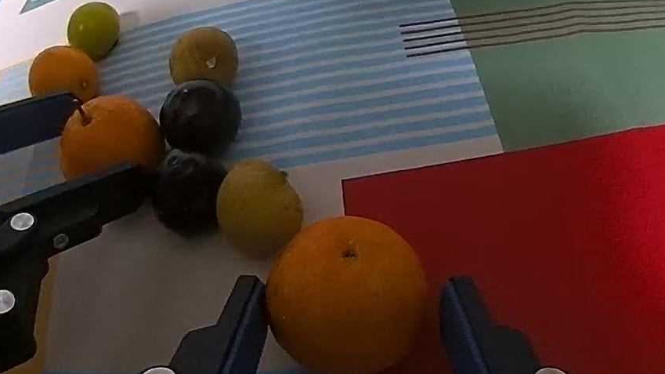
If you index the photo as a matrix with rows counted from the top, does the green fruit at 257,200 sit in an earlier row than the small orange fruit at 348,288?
Yes
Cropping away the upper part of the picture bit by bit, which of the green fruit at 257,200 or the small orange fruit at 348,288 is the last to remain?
The small orange fruit
